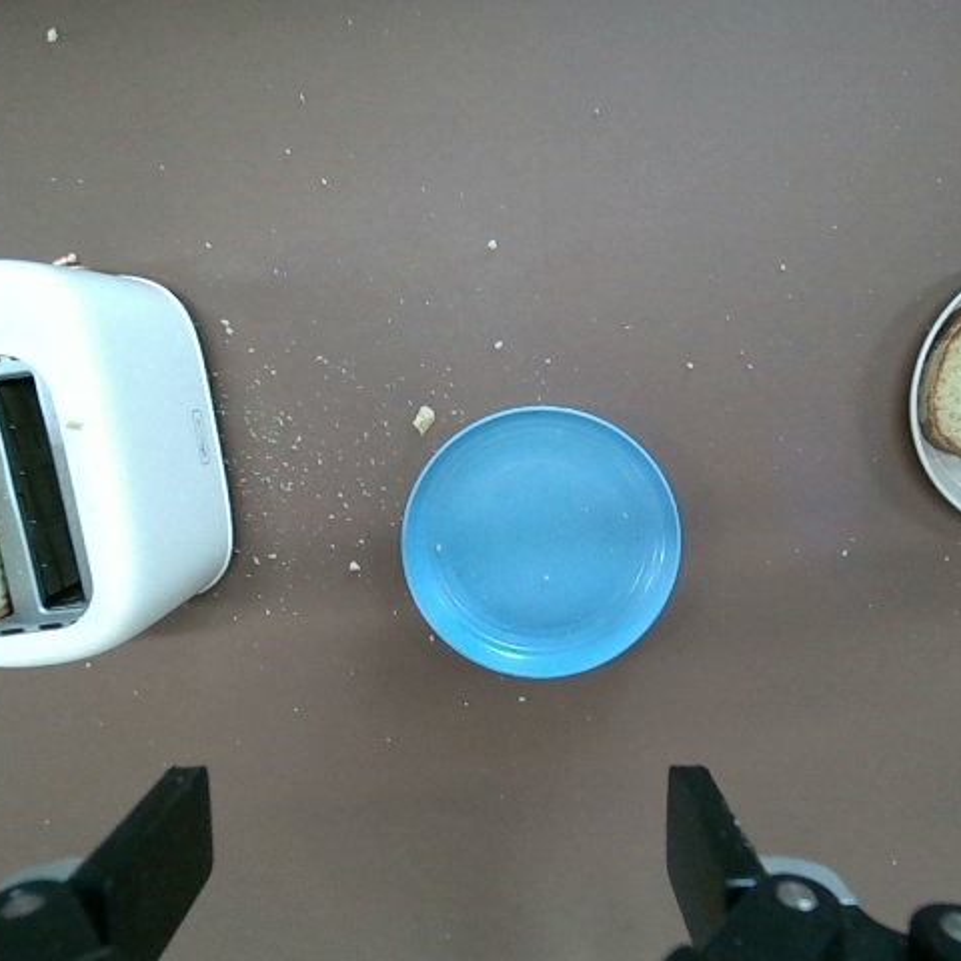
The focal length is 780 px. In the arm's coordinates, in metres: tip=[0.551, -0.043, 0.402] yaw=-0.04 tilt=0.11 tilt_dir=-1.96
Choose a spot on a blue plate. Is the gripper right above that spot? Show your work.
Blue plate: at (539, 541)
Going straight down, the gripper lands at: (498, 469)
Gap right in the image: about 0.030 m
Gap up in the image: about -0.054 m
Image right, in the arm's axes = (cos(yaw), sin(yaw)) = (cos(-0.04), sin(-0.04)) = (0.999, -0.040)
Image up, in the arm's axes = (-sin(yaw), cos(yaw)) = (0.040, 0.999)
Move = gap right * image right + gap up * image up = 0.030 * (0.999, -0.040) + (-0.054) * (0.040, 0.999) = (0.028, -0.055) m
Target = tip + move = (0.551, -0.043) + (0.028, -0.055) = (0.579, -0.098) m
Length of the move = sqrt(0.028^2 + (-0.055)^2) = 0.062 m
Lined up (within 0.02 m)? 0.062 >= 0.02, so no
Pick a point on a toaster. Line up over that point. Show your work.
Toaster: at (73, 371)
Going straight down, the gripper lands at: (498, 469)
Gap right in the image: about -0.215 m
Gap up in the image: about 0.079 m
Image right, in the arm's axes = (cos(yaw), sin(yaw)) = (cos(-0.04), sin(-0.04)) = (0.999, -0.040)
Image up, in the arm's axes = (-sin(yaw), cos(yaw)) = (0.040, 0.999)
Move = gap right * image right + gap up * image up = -0.215 * (0.999, -0.040) + 0.079 * (0.040, 0.999) = (-0.212, 0.088) m
Target = tip + move = (0.551, -0.043) + (-0.212, 0.088) = (0.339, 0.045) m
Length of the move = sqrt((-0.212)^2 + 0.088^2) = 0.230 m
Lined up to begin with (within 0.02 m)? 0.230 >= 0.02, so no
